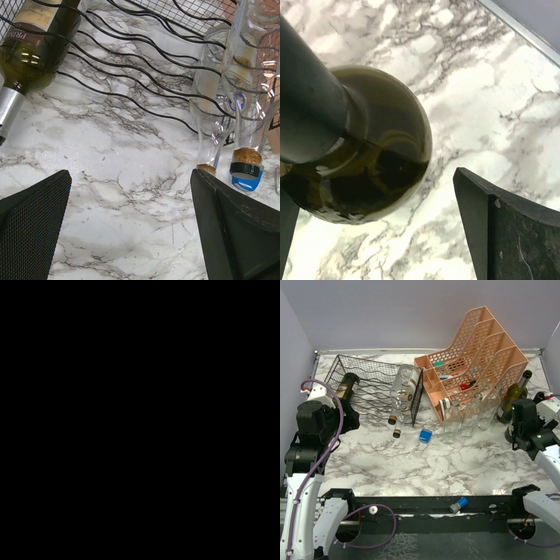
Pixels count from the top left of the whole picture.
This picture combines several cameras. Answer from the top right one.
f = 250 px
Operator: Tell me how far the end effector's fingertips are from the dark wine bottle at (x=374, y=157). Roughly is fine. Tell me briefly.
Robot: 2 inches from the fingertips.
